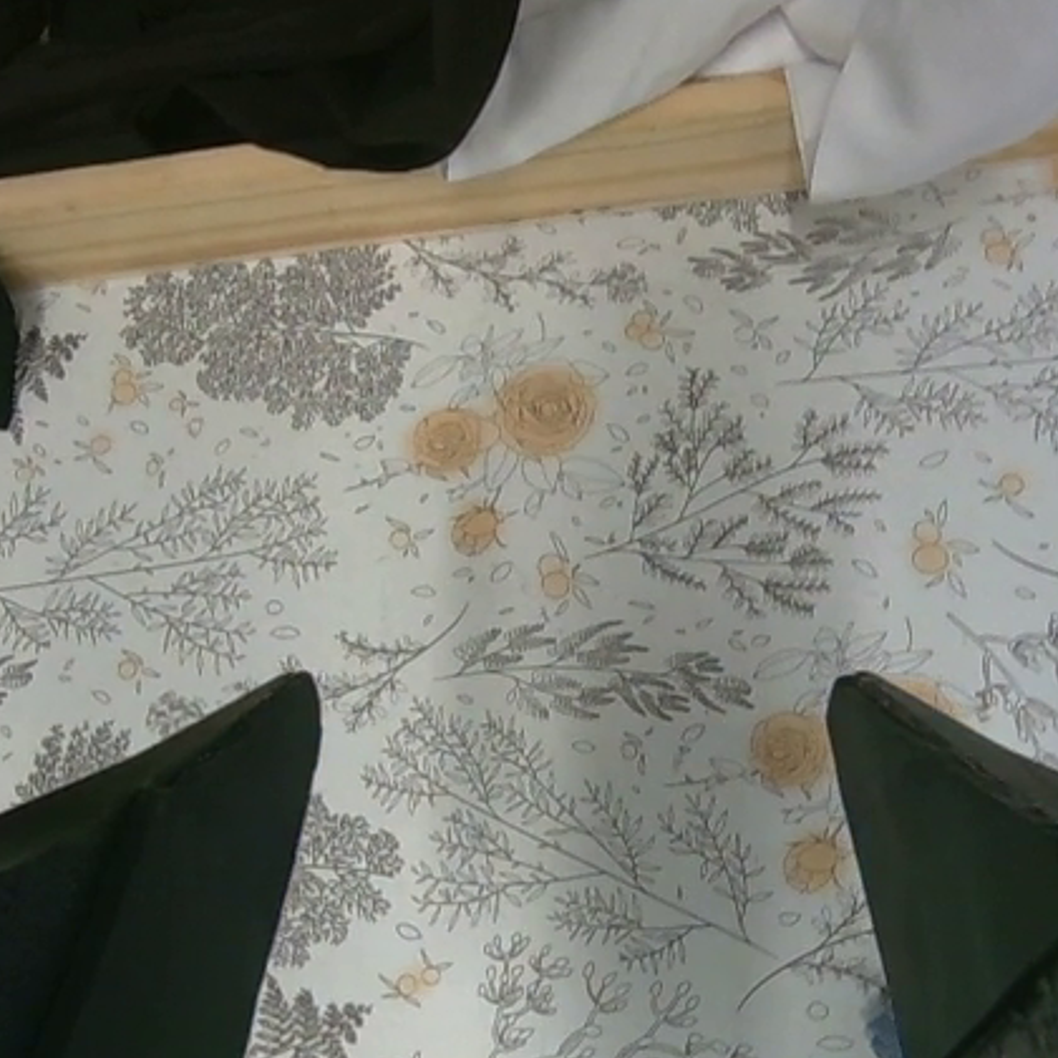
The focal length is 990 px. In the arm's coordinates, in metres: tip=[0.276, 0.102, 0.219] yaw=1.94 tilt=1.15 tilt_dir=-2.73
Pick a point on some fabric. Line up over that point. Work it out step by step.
Fabric: pixel (11, 64)
Where the gripper would land: (640, 784)
Offset right in the image ~ -0.241 m
Offset up in the image ~ 0.280 m
Image right, in the arm's axes = (cos(yaw), sin(yaw)) = (cos(1.94), sin(1.94)) = (-0.361, 0.933)
Image up, in the arm's axes = (-sin(yaw), cos(yaw)) = (-0.933, -0.361)
Move = offset right * image right + offset up * image up = -0.241 * (-0.361, 0.933) + 0.280 * (-0.933, -0.361) = (-0.174, -0.326) m
New position = tip + move = (0.276, 0.102) + (-0.174, -0.326) = (0.102, -0.224) m
Distance to move = sqrt((-0.174)**2 + (-0.326)**2) = 0.370 m
Already lined up (within 0.02 m)? 0.370 >= 0.02, so no
